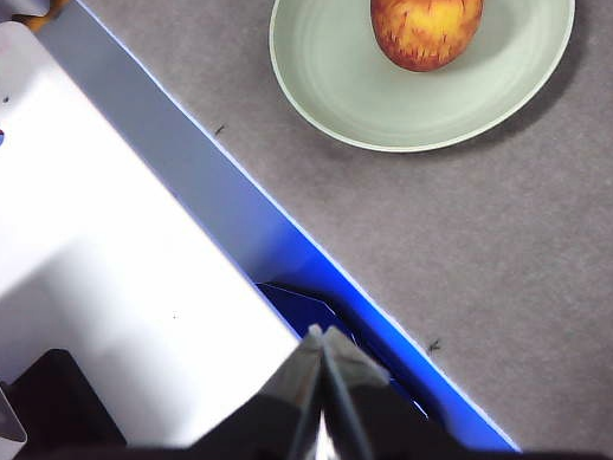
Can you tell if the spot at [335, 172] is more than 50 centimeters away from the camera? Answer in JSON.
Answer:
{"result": false}
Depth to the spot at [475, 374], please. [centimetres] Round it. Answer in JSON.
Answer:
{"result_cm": 31}
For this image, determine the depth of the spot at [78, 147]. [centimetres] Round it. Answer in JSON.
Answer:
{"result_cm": 43}
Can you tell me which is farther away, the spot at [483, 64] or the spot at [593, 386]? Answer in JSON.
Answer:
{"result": "spot at [483, 64]"}
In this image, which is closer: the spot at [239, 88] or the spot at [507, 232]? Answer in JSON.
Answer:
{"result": "spot at [507, 232]"}
